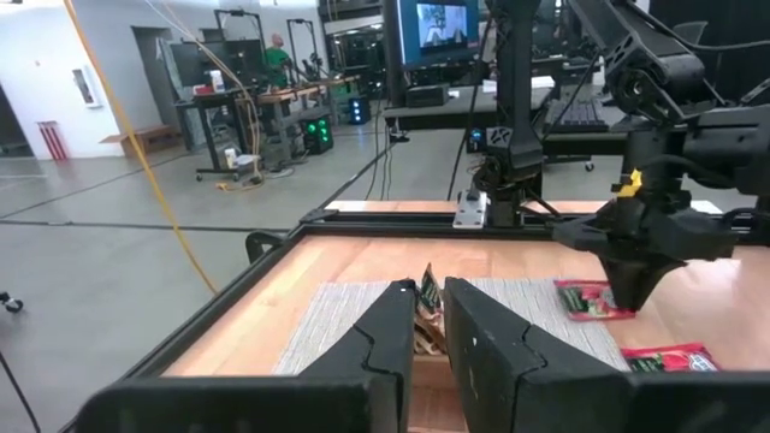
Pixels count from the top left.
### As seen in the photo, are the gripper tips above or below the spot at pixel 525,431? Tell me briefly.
In the photo, the gripper tips are above the spot at pixel 525,431.

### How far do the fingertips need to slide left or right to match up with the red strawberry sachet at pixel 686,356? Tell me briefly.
About 27.7 centimeters right.

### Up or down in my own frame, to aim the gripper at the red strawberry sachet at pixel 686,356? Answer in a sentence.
Go down.

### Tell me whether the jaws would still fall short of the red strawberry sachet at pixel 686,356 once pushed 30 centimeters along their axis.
No.

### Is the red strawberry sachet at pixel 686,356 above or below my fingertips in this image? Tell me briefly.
In the image, the red strawberry sachet at pixel 686,356 is below the fingertips.

